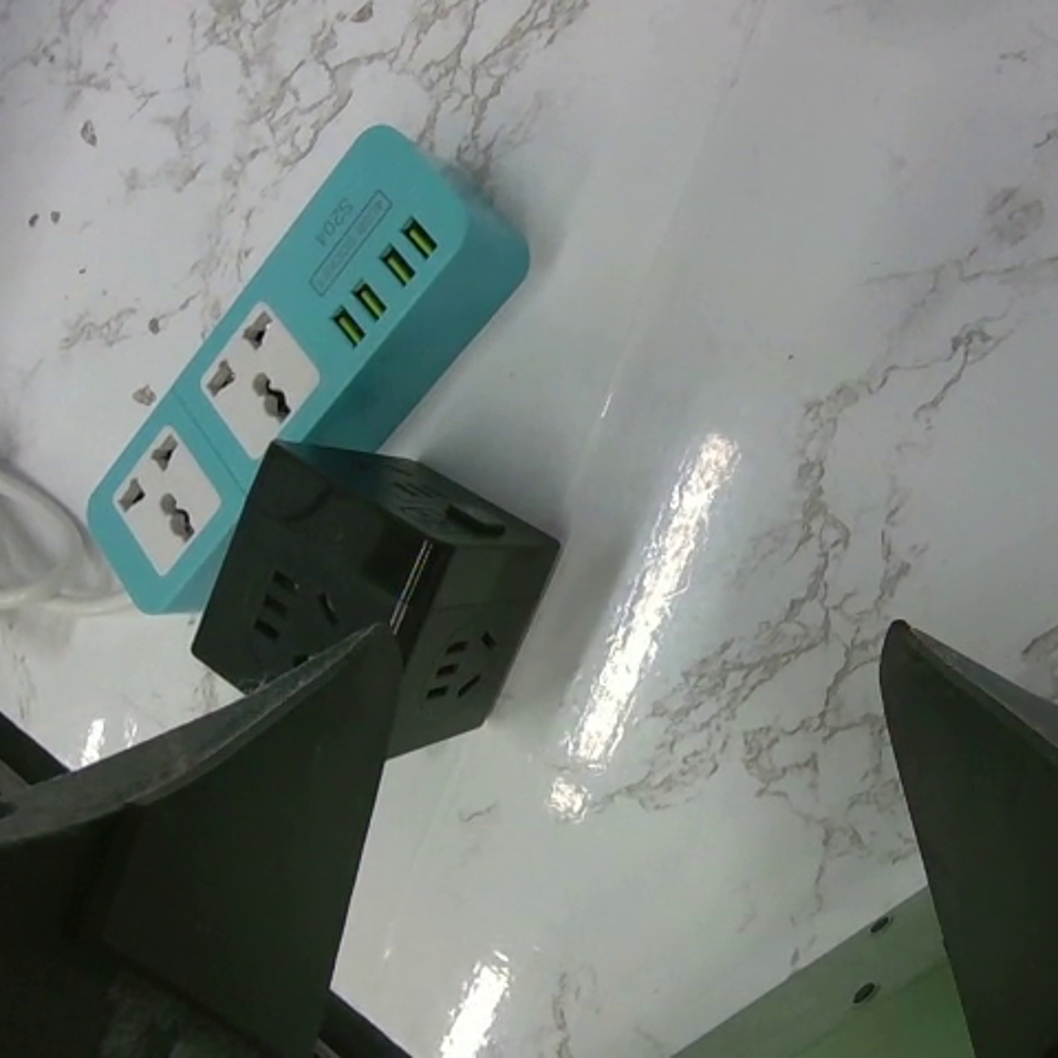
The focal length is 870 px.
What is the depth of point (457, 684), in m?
0.22
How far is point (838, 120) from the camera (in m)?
0.21
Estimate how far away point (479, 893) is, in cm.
25.0
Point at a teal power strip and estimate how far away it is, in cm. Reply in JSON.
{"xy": [395, 265], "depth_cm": 22.7}
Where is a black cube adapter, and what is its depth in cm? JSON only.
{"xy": [351, 541], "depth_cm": 19.5}
